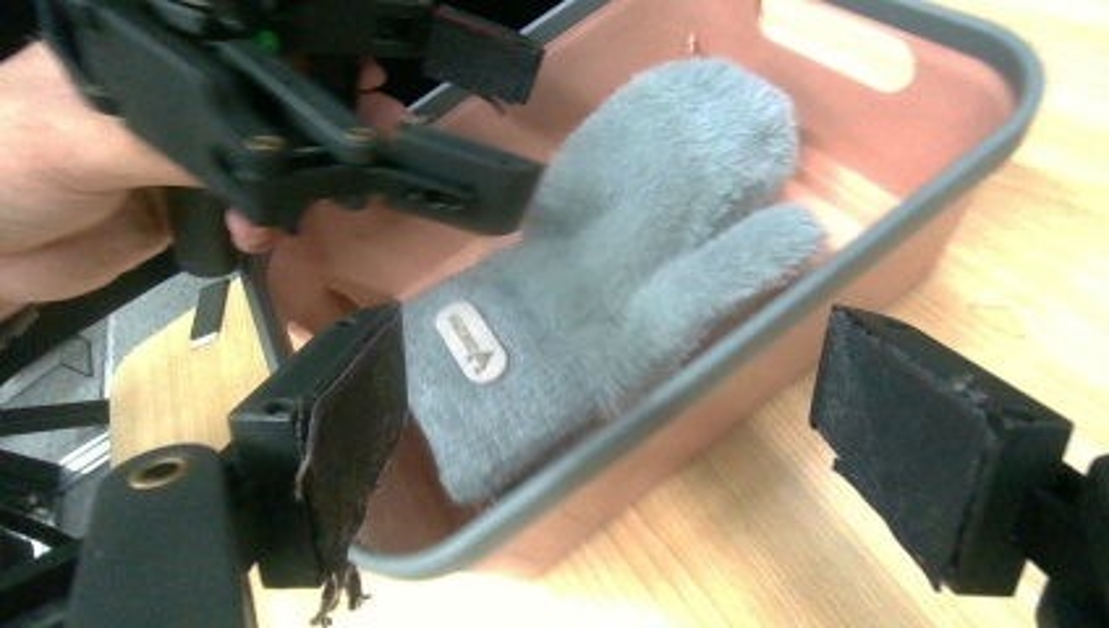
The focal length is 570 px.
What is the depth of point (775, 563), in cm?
20.4
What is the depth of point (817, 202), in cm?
27.3
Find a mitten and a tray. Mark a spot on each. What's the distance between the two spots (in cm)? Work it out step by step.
Mitten: at (629, 276), depth ≈ 21.6 cm
Tray: at (916, 145), depth ≈ 23.2 cm
Offset in the image plane ≈ 13.3 cm
Depth offset = 23.2 - 21.6 = 1.6 cm
Distance = √(offset in the image plane² + depth offset²) = √(13.3² + 1.6²) = 13.4 cm
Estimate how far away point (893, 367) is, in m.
0.079
